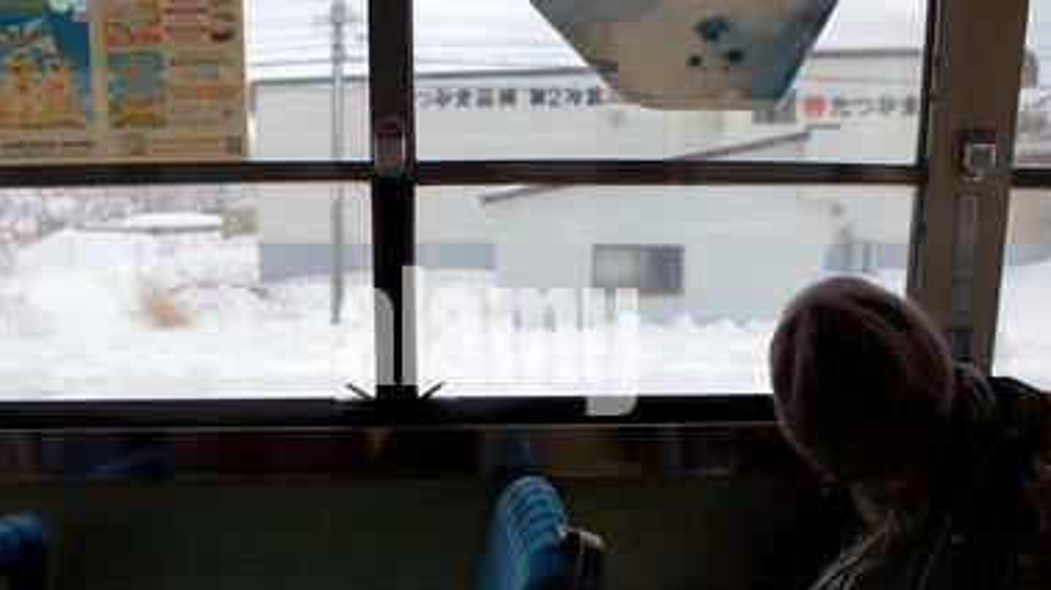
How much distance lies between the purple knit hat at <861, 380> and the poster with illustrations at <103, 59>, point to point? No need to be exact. Somewhere around 1.3 metres.
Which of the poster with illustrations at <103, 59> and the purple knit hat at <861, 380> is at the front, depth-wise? The closer one is the purple knit hat.
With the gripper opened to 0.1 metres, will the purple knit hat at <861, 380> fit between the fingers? no
